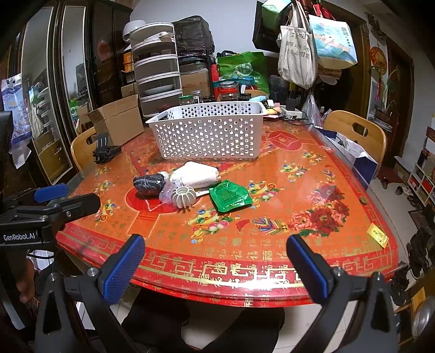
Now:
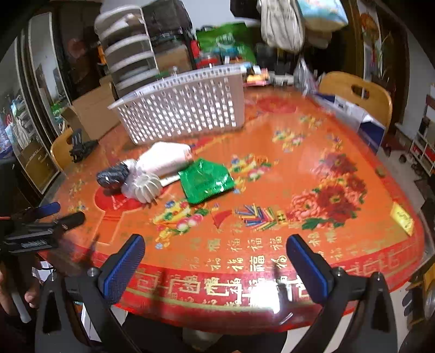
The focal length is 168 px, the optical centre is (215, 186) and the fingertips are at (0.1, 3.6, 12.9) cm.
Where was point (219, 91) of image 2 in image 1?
[244, 127]
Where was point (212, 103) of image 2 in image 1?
[237, 135]
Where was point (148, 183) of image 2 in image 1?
[187, 193]
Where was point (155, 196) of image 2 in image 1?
[190, 204]
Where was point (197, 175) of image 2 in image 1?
[225, 192]
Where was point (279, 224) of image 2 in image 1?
[283, 231]
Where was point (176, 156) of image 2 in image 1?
[209, 175]
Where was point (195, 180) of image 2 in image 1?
[223, 195]
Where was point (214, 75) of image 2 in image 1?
[240, 112]
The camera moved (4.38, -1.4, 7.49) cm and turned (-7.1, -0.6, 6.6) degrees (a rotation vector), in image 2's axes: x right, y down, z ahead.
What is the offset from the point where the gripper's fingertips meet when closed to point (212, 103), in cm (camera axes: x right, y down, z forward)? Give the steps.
In image 1: (237, 135)
Lens distortion: too large to triangulate
Depth ≈ 27.9 cm
Right of the camera ≈ -0.5 cm
Down from the camera ≈ -15.3 cm
From the fingertips = (right, down, depth) - fingertips = (-0.5, -15.3, 27.9) - (0.1, 3.6, 12.9) = (-0.6, -18.9, 15.0) cm
Is that point where the fingertips would close? no
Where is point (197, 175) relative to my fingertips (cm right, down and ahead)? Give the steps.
In image 1: (225, 192)
Lens distortion: small
Corrected for the turn = (225, 192) rotated by (7.1, 0.6, -6.6) degrees = (226, 170)
Shift in x = 226 - 197 = 29 px
Pixels from centre = 226 - 215 = 11 px
Depth = (focal length × move right - pixels from centre × move ahead) / shift = (168 × 4.38 - 11 × 7.49) / 29 = (735.84 - 82.39) / 29 = 653.45 / 29 = 22.5 cm
Right of the camera = (x - centre x) × depth / focal length = (197 - 215) × 22.5 / 168 = -2.4 cm
Down from the camera = (y - centre y) × depth / focal length = (175 - 186) × 22.5 / 168 = -1.5 cm
From the fingertips = (right, down, depth) - fingertips = (-2.4, -1.5, 22.5) - (0.1, 3.6, 12.9) = (-2.5, -5.1, 9.6) cm
Is that point where the fingertips would close? no
